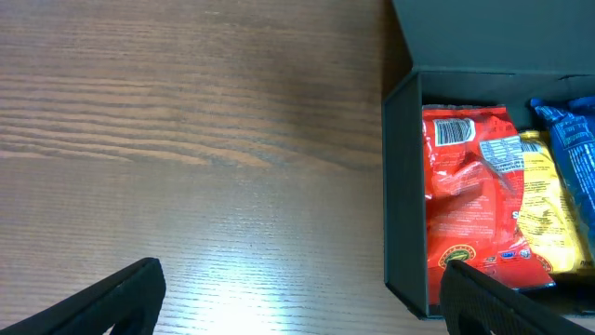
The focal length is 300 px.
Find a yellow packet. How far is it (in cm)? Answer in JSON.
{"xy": [548, 223], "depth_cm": 25.1}
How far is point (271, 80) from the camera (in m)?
0.300
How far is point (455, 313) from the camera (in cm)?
8.7
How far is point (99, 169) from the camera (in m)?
0.287
